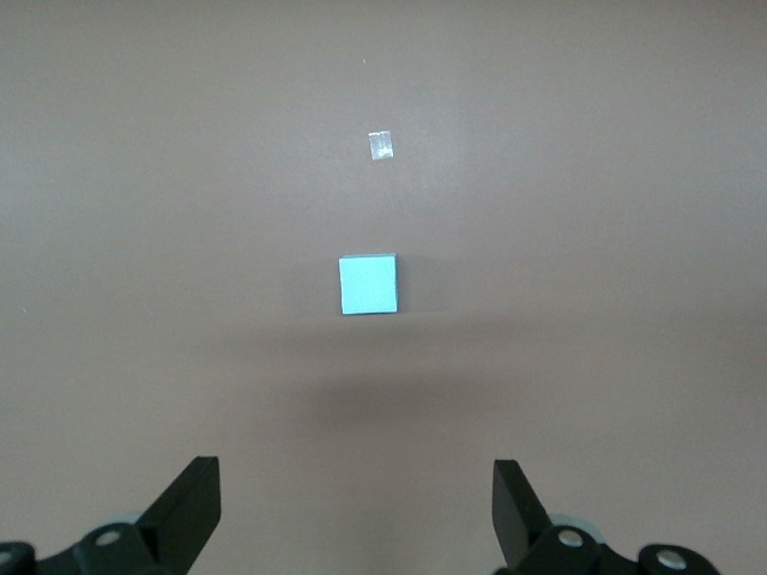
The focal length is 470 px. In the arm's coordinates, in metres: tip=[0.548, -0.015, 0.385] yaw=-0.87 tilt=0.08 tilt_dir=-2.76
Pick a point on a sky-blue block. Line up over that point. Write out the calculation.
Sky-blue block: at (368, 276)
Spot straight below the gripper: (386, 298)
Gap right in the image ~ -0.018 m
Gap up in the image ~ 0.025 m
Image right, in the arm's axes = (cos(yaw), sin(yaw)) = (cos(-0.87), sin(-0.87)) = (0.645, -0.764)
Image up, in the arm's axes = (-sin(yaw), cos(yaw)) = (0.764, 0.645)
Move = gap right * image right + gap up * image up = -0.018 * (0.645, -0.764) + 0.025 * (0.764, 0.645) = (0.007, 0.030) m
Goal = tip + move = (0.548, -0.015) + (0.007, 0.030) = (0.555, 0.015) m
Length of the move = sqrt(0.007**2 + 0.030**2) = 0.031 m
Lined up before moving (within 0.02 m)? 0.031 >= 0.02, so no
